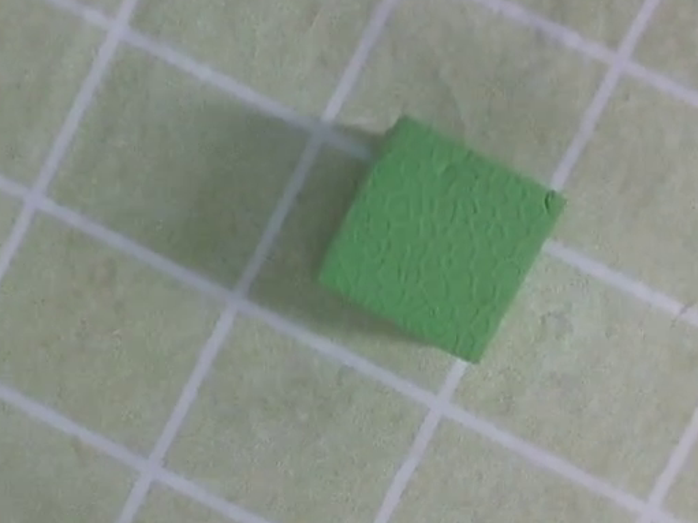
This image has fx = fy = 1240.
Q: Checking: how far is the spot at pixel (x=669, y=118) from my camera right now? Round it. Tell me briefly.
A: It's 11 inches away.
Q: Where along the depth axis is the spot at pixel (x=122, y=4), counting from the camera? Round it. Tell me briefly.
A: The depth is 10 inches.
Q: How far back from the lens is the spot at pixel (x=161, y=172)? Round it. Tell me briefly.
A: Somewhere near 10 inches.
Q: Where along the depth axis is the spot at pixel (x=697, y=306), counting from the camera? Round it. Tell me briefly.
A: That's 11 inches.
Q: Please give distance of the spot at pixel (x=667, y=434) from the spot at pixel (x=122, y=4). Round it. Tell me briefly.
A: roughly 6 inches
